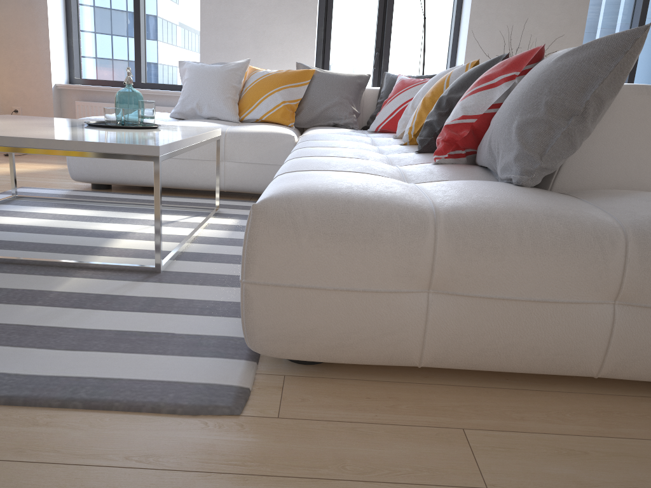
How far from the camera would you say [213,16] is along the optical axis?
4824 millimetres

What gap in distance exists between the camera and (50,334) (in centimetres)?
142

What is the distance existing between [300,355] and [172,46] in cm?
477

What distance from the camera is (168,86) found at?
5301mm

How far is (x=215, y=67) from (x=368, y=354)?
10.3ft

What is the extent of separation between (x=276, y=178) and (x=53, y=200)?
191 centimetres

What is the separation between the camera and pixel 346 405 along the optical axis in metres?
1.20

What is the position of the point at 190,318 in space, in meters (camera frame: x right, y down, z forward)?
(-0.38, 0.21, 1.57)

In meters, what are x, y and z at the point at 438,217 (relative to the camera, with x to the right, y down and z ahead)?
(0.25, -0.06, 1.22)

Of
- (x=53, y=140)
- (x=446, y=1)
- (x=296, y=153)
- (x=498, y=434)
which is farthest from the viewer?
(x=446, y=1)

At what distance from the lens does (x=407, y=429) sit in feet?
3.70

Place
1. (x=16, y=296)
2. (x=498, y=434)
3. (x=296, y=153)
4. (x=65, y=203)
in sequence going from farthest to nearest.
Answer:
1. (x=65, y=203)
2. (x=296, y=153)
3. (x=16, y=296)
4. (x=498, y=434)

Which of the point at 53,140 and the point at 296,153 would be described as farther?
the point at 296,153

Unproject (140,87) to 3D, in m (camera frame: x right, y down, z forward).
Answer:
(-1.74, -1.47, 5.30)

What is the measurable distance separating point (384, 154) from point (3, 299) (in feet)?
5.19

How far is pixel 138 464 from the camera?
97 centimetres

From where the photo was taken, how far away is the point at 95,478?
931 millimetres

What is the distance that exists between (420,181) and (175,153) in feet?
2.97

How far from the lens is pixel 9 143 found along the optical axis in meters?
1.83

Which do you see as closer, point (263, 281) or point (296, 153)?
point (263, 281)

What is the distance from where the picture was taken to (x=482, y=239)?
3.95 ft

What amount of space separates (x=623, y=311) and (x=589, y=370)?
0.52ft
